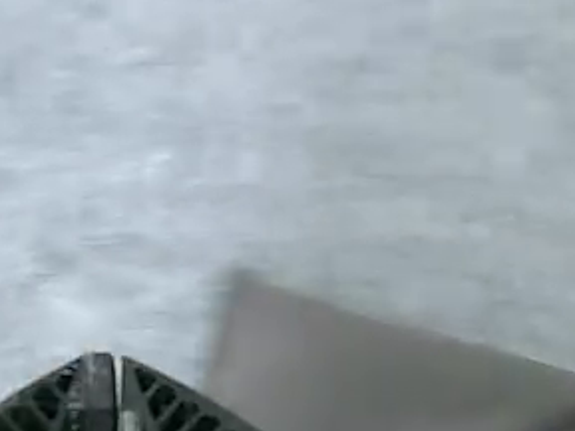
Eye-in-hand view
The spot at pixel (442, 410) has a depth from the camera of 8.8 inches.
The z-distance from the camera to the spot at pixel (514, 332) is 9.0 inches.
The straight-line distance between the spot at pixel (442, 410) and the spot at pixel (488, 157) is 2.4 inches.
